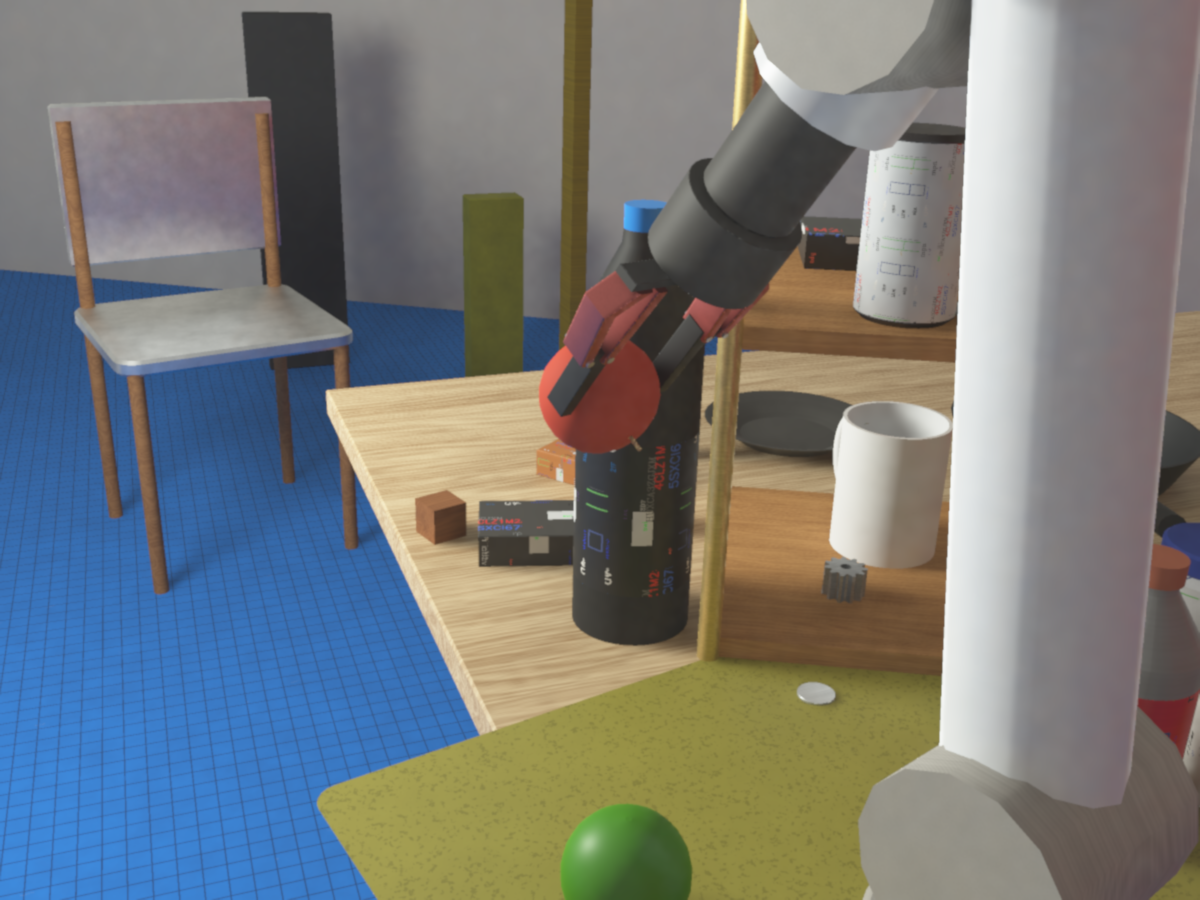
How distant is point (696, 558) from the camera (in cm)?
100.8

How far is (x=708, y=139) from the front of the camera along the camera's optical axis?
12.329 ft

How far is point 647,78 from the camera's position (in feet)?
12.24

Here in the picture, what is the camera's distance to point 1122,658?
1.607ft

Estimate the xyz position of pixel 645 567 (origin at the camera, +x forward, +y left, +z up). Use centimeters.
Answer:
(85.4, -3.2, -8.3)

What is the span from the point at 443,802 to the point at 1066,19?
52.4 cm

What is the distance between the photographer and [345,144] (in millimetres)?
4020

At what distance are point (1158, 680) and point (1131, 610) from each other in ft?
0.61

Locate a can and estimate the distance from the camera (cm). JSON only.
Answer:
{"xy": [913, 229], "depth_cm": 75.2}

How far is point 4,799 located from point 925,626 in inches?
55.97

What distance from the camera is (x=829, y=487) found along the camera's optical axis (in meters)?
1.15

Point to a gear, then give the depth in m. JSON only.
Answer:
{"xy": [844, 580], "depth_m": 0.906}

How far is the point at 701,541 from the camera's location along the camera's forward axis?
1.04 m

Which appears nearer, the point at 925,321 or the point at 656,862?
the point at 656,862

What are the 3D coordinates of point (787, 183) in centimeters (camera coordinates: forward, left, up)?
(57.5, -8.9, 12.7)

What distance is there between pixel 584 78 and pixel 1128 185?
2051mm

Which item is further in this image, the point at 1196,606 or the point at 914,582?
the point at 914,582

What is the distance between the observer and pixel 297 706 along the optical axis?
6.415 feet

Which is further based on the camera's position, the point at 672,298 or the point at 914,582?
the point at 914,582
